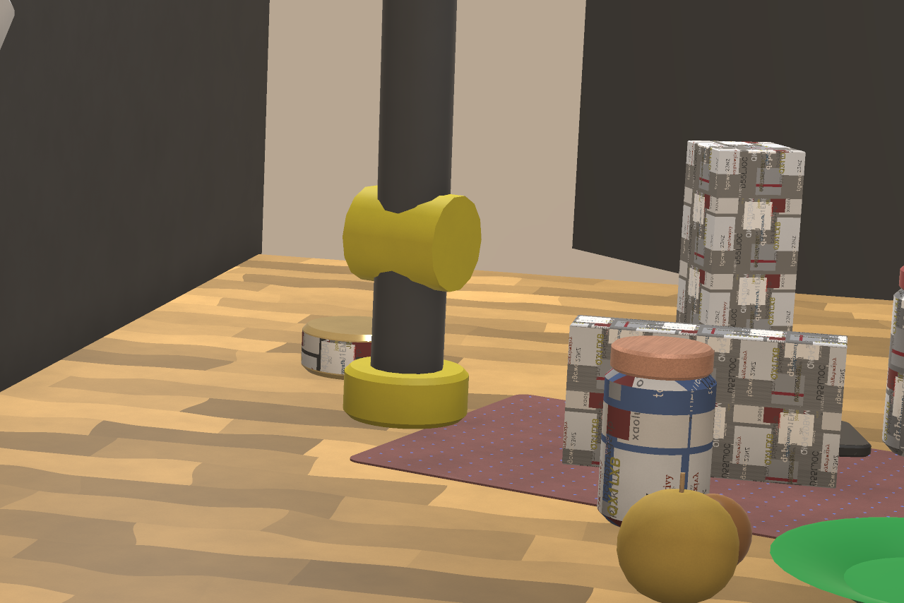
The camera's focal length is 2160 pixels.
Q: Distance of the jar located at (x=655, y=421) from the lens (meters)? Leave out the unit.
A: 1.22
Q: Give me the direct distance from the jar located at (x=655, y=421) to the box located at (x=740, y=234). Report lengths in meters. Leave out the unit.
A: 0.43
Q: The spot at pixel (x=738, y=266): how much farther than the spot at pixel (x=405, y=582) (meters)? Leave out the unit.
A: 0.50
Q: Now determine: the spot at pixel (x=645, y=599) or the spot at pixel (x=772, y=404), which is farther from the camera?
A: spot at pixel (x=772, y=404)
